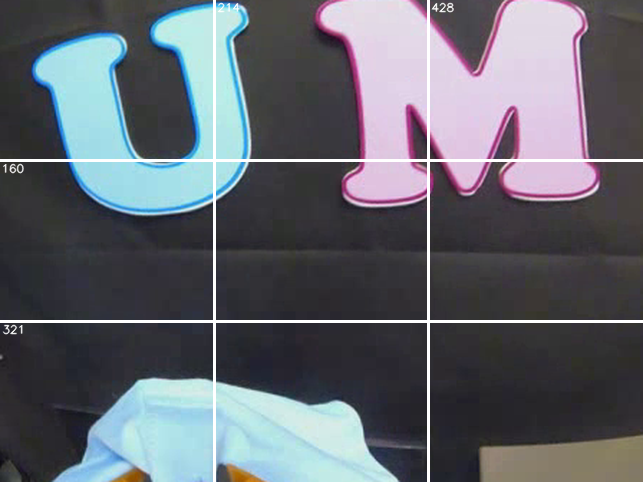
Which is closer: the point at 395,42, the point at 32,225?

the point at 395,42

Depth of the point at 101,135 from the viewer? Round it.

61 cm

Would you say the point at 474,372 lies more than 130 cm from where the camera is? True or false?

false

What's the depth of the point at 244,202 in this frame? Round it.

64 cm

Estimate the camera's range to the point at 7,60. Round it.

57 cm

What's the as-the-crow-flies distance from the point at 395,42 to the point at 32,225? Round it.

65 cm

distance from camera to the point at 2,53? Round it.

57 cm

